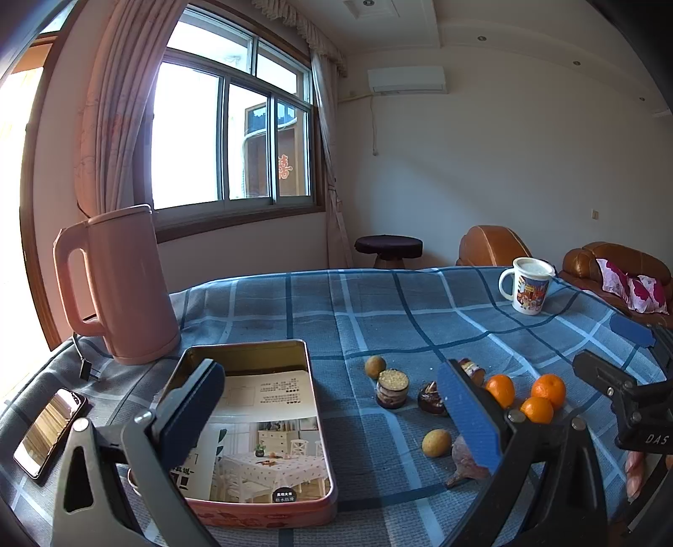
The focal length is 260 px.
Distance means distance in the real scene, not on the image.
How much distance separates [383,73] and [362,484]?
2.942m

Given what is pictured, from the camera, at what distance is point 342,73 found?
2079mm

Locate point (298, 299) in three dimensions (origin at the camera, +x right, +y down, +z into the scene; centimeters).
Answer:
(-5.5, 2.1, 45.1)

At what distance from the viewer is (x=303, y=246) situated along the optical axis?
2188 mm

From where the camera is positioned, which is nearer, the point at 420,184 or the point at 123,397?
the point at 123,397

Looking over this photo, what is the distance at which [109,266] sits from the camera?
262 millimetres

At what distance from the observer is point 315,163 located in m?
2.237

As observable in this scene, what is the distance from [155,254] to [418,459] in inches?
16.99

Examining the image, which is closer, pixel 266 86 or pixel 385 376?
pixel 385 376

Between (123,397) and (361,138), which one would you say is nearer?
(123,397)

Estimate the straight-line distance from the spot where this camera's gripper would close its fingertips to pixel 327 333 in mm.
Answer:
261

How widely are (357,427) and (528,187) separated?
8.905 ft

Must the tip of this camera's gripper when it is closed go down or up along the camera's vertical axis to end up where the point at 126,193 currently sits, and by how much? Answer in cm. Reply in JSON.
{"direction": "up", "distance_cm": 42.7}

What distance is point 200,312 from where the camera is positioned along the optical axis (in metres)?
0.430

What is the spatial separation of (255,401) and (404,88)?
2.781m

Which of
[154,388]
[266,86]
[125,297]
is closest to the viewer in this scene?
[154,388]

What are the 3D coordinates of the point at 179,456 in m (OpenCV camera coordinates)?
(-0.050, 0.056, 0.061)

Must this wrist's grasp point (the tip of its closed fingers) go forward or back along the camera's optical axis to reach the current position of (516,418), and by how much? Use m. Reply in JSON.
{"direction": "back", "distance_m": 0.072}

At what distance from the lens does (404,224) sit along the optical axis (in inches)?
97.58

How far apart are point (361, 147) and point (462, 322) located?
8.184 ft

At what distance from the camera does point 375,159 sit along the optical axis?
2.372m

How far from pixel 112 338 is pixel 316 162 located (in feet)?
7.696

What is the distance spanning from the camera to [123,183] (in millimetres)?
672

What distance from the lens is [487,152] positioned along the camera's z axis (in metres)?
1.871

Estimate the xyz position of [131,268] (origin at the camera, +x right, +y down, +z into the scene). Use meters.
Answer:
(-0.285, -0.028, 0.291)

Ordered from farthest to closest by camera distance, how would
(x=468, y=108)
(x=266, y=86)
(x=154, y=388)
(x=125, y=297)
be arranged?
(x=468, y=108) > (x=266, y=86) > (x=125, y=297) > (x=154, y=388)

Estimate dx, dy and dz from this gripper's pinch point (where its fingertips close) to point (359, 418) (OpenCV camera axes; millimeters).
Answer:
(31, 96, 103)
